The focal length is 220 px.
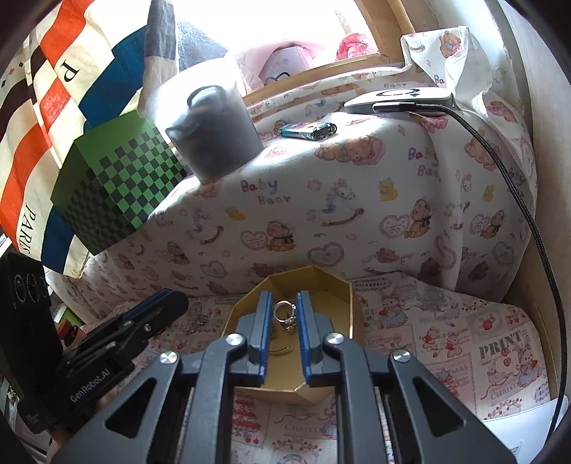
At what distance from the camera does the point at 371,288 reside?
20.7 centimetres

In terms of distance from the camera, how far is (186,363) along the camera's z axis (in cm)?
6.7

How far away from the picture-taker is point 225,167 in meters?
0.187

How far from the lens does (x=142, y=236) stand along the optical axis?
0.235 metres

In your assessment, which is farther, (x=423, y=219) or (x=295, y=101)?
(x=295, y=101)

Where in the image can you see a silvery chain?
(195, 321)

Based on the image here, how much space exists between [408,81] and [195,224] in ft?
0.957

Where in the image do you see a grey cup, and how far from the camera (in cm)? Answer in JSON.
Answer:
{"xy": [214, 136], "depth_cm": 16.8}

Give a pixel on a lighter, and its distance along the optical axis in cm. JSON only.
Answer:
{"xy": [306, 129], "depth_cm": 16.1}

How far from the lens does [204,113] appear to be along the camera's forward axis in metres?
0.153

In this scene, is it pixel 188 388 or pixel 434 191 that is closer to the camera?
pixel 188 388

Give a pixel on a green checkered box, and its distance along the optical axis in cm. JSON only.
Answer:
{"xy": [117, 192], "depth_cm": 18.2}

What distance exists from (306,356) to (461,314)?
178mm

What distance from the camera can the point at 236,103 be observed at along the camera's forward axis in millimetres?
167

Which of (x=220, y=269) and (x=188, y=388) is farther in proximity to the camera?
(x=220, y=269)

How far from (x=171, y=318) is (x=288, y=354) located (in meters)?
0.107

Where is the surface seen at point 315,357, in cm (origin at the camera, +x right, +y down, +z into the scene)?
(1.2, 4.4, 7.4)

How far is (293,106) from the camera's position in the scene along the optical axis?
0.715 ft

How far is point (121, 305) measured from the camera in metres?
0.397

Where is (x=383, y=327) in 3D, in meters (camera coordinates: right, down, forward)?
(0.087, 0.077, 0.168)

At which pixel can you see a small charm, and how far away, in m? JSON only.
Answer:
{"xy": [284, 313], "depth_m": 0.221}

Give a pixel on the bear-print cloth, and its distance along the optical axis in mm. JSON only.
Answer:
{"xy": [321, 200], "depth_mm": 164}

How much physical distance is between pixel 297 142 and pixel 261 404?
227mm
